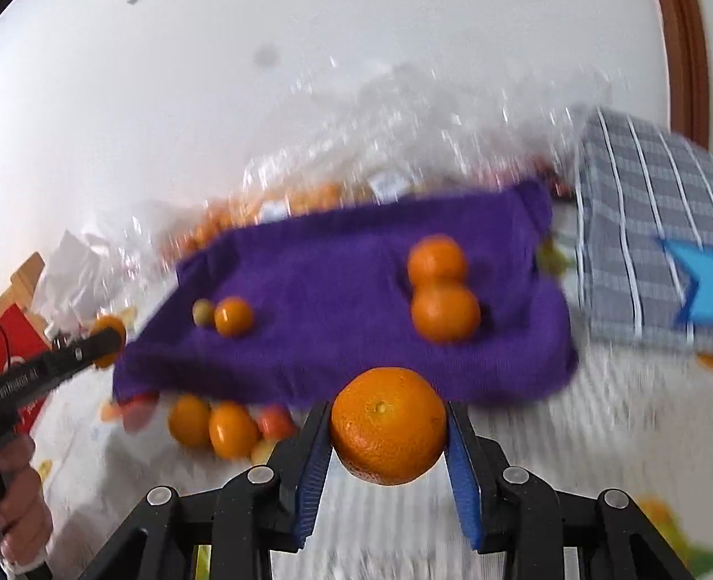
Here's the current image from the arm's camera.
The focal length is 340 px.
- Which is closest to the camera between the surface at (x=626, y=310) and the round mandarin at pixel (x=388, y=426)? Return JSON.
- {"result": "round mandarin at pixel (x=388, y=426)"}
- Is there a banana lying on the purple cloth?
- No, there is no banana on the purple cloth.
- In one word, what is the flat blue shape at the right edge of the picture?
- Star
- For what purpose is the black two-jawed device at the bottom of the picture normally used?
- Gripping and picking up objects
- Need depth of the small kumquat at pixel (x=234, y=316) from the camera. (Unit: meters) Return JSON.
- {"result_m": 0.270}
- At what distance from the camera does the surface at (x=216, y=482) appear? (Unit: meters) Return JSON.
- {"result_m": 0.178}
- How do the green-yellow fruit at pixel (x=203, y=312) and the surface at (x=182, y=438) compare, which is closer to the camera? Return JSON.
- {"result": "surface at (x=182, y=438)"}
